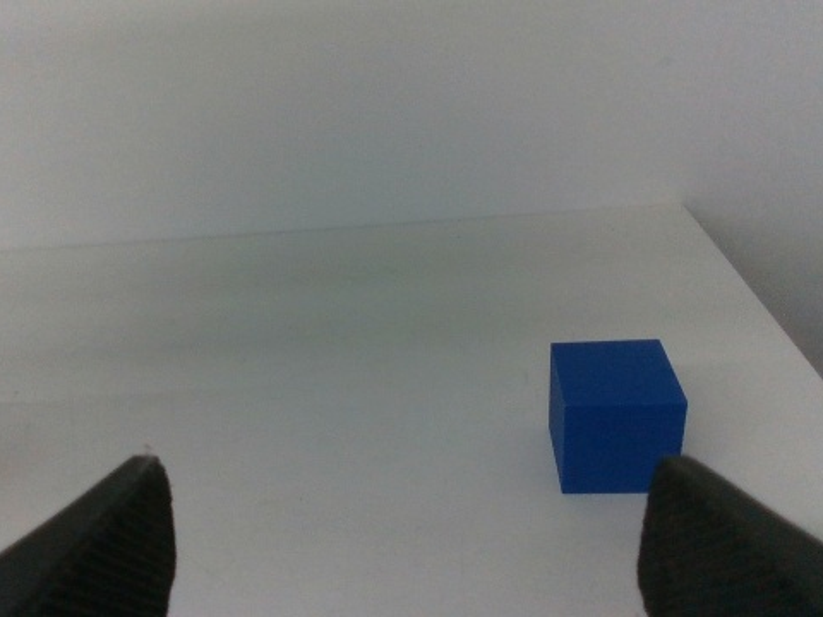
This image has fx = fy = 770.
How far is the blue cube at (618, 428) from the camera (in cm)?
34.7
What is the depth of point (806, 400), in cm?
39.5
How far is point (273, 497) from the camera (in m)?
0.367
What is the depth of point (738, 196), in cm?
62.2
